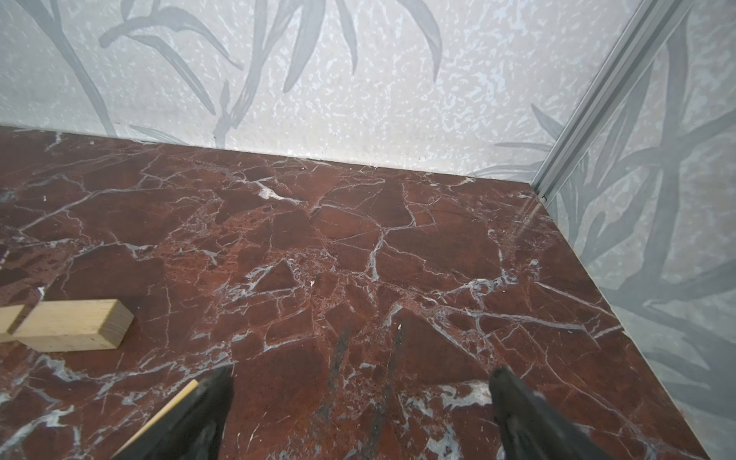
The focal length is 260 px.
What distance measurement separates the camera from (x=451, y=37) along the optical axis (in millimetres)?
367

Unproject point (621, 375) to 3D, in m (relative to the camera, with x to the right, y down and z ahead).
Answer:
(0.252, 0.128, 0.247)

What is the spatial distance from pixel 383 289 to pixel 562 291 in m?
0.216

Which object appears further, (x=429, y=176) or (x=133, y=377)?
(x=429, y=176)

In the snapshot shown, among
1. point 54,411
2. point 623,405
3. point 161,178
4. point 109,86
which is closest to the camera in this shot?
point 54,411

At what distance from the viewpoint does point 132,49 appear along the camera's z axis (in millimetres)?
399

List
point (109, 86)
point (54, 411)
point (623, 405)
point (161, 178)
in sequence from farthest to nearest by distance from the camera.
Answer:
point (109, 86) > point (161, 178) > point (623, 405) > point (54, 411)

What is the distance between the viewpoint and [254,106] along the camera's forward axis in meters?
0.442

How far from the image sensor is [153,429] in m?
0.066

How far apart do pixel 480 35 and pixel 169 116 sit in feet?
1.714

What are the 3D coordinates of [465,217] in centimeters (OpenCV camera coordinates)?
(15.8, -1.9, 38.3)

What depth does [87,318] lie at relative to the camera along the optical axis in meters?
0.213

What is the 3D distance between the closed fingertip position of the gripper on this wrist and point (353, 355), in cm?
15.5

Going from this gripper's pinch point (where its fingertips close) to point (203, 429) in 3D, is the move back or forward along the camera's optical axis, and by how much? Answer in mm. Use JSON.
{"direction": "back", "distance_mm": 17}

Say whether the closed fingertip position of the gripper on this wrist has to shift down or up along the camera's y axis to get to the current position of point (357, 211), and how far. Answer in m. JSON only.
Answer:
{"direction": "up", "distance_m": 0.078}

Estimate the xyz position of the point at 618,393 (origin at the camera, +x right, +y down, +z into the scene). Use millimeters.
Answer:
(237, 138, 236)

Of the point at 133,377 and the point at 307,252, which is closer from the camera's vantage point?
the point at 133,377

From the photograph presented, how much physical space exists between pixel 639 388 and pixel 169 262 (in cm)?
48.6

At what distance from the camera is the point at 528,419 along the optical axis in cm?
7.2

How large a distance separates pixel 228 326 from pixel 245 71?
1.194ft

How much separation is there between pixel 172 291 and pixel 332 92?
344 millimetres

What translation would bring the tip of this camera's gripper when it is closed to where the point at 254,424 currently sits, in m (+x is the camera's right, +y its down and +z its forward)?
(-0.078, 0.088, 0.104)

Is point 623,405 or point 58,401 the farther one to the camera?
point 623,405

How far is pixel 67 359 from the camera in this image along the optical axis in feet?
0.715

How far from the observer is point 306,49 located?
0.385 meters

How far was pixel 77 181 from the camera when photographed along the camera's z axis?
36.9 cm

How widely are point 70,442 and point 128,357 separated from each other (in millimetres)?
56
